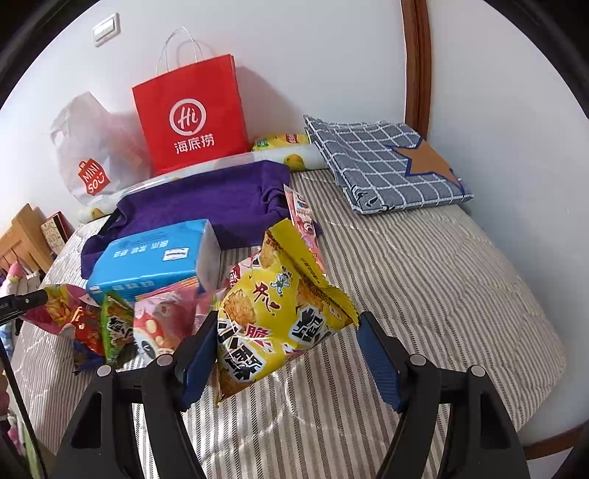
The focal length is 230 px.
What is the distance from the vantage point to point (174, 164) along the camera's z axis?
44.2 centimetres

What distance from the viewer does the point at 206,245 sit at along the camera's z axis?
0.221m

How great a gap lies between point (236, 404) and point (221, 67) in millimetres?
509

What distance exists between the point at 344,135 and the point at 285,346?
48.1 cm

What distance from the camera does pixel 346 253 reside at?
0.858ft

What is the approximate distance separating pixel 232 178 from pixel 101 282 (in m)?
0.307

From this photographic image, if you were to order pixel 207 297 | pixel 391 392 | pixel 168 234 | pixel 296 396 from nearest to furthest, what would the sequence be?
pixel 391 392 < pixel 296 396 < pixel 207 297 < pixel 168 234

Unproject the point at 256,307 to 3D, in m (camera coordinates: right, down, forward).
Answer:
(-0.013, 0.020, 0.087)

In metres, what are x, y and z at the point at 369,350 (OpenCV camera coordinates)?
(0.034, 0.041, 0.088)

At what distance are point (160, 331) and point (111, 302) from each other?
0.213ft

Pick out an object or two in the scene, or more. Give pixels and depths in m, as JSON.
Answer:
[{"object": "yellow snack bag", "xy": [280, 317], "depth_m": 0.086}]

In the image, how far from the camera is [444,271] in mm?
226

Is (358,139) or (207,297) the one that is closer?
(207,297)

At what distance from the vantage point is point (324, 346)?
181mm

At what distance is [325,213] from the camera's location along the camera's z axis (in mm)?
327

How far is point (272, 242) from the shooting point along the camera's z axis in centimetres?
8.8

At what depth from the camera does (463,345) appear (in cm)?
15.7

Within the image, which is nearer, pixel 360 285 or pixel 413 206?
pixel 360 285
